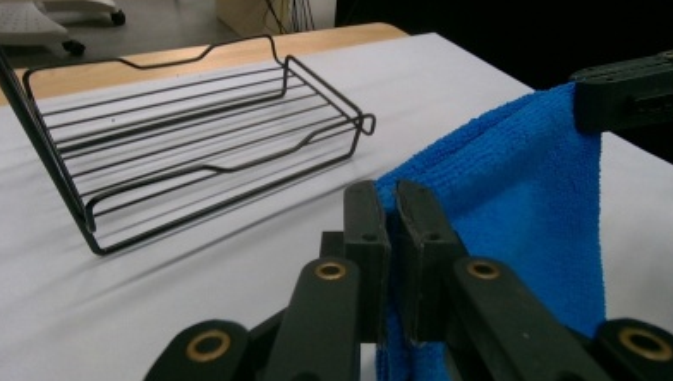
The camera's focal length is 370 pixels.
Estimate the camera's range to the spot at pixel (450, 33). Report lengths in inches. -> 49.7in.
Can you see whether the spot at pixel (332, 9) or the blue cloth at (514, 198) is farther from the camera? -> The spot at pixel (332, 9).
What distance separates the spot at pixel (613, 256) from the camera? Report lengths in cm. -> 28.4cm.
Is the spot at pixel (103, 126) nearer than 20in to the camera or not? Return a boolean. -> True
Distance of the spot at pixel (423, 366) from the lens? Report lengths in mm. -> 94mm.
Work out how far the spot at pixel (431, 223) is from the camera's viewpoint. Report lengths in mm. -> 82mm.
